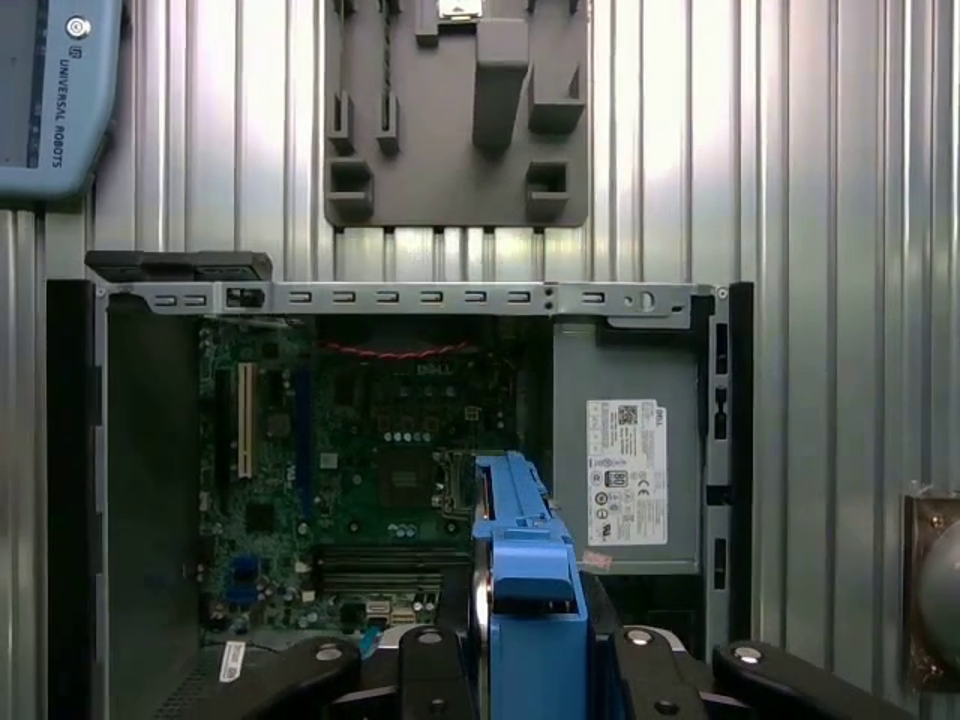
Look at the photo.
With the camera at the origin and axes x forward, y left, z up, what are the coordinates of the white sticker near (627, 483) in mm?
314, -78, -61
